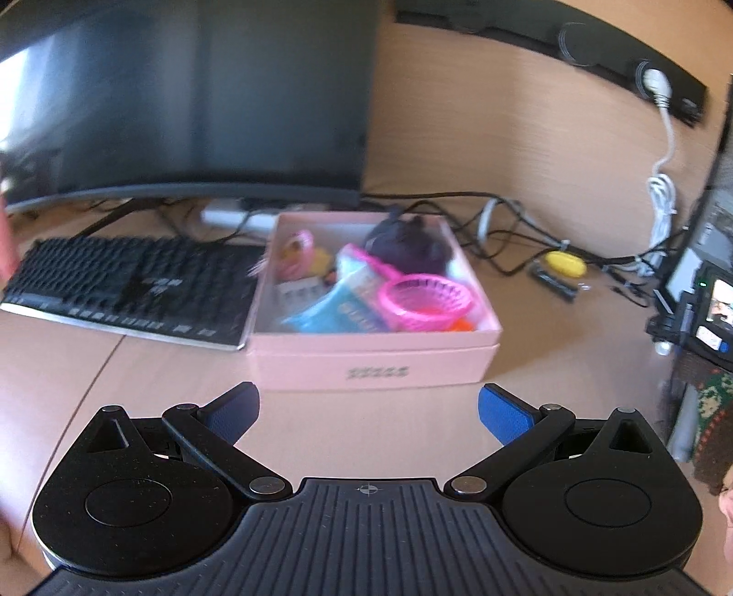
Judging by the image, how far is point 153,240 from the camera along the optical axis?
0.36 metres

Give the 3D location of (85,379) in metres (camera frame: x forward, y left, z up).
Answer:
(0.255, 0.287, -0.077)

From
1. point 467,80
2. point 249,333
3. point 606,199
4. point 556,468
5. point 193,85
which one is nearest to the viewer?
point 556,468

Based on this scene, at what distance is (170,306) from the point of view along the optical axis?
303 millimetres

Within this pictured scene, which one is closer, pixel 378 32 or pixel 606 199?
pixel 378 32

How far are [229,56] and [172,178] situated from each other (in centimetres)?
16.7

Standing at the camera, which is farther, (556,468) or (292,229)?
(292,229)

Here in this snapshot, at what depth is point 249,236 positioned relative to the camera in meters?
0.45

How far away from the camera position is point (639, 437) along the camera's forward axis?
67 millimetres

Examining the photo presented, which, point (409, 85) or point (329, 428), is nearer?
point (329, 428)

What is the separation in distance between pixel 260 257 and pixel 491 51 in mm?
389

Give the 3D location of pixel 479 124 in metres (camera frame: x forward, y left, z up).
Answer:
(0.398, -0.152, 0.241)

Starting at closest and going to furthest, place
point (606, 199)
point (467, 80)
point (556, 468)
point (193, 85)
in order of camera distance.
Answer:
point (556, 468), point (193, 85), point (467, 80), point (606, 199)

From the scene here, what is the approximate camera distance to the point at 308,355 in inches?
10.23

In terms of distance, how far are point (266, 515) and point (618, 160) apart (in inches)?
22.75

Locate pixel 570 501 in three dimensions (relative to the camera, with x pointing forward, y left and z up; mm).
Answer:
(50, -40, -39)

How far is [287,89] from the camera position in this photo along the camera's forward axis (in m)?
0.29

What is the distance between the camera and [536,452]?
70 millimetres

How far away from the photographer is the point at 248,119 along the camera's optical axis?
1.027 ft

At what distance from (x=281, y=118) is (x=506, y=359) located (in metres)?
0.34

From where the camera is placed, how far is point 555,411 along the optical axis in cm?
8.8

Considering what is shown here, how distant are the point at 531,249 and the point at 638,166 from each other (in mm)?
239

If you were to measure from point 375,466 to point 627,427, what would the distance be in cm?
20.0
